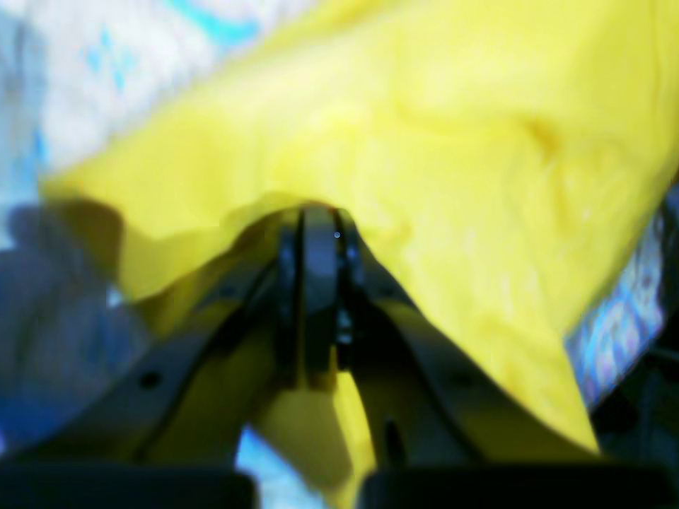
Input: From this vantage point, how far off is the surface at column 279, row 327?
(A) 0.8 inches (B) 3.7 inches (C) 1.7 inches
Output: (B)
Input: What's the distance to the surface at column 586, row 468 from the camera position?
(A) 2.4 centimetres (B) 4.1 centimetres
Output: (B)
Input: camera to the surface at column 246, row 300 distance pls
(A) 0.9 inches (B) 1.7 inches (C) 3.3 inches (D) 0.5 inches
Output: (C)
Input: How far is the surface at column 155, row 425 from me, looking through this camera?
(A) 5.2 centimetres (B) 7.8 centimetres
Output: (A)
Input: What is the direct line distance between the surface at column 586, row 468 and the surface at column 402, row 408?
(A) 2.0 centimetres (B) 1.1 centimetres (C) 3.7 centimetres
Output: (C)
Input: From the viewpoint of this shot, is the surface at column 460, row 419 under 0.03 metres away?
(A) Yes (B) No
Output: (B)
